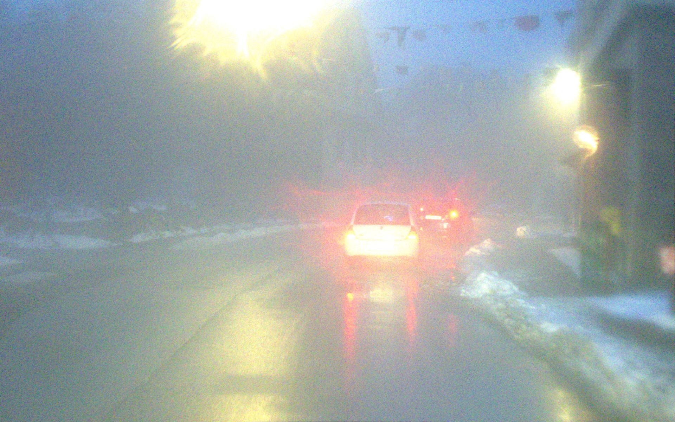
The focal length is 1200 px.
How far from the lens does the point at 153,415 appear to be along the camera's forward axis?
26.7 feet

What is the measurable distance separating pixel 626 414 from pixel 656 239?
13.5 meters

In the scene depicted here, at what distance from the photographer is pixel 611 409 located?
867cm

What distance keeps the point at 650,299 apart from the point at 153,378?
959 cm

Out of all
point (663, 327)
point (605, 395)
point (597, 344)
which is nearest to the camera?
point (605, 395)

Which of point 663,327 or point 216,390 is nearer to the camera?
point 216,390

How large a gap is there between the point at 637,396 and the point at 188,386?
340cm

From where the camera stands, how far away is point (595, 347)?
441 inches

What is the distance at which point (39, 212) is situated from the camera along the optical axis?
2978 centimetres

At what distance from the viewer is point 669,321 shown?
13.8 meters

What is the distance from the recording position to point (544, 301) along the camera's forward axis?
1658 cm

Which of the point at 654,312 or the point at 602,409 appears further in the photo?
the point at 654,312

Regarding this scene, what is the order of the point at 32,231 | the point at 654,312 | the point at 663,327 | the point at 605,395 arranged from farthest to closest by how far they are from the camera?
the point at 32,231, the point at 654,312, the point at 663,327, the point at 605,395

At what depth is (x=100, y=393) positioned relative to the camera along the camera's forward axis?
8.91 meters

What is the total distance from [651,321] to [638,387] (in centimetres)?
499

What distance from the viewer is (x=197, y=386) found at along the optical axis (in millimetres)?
9447

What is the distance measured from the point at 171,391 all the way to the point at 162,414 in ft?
3.05

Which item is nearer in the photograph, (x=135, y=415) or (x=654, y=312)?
(x=135, y=415)

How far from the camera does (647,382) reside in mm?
9156

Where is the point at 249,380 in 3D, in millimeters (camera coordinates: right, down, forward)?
(-690, 1392, 9704)

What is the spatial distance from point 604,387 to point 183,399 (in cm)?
335

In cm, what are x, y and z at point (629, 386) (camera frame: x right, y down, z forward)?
(219, 133, 898)

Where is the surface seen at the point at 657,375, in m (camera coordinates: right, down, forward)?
(2.56, 1.33, 9.55)
